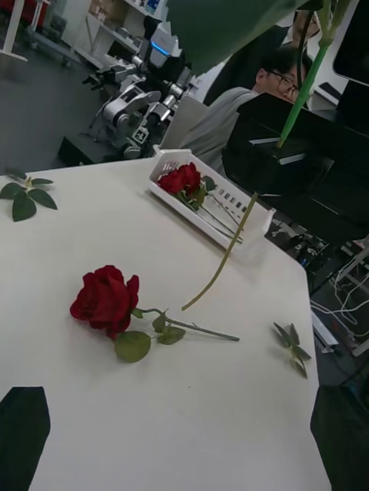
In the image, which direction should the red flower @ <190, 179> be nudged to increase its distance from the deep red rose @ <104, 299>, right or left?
Right.
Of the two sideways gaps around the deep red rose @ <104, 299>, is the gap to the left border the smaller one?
Yes.
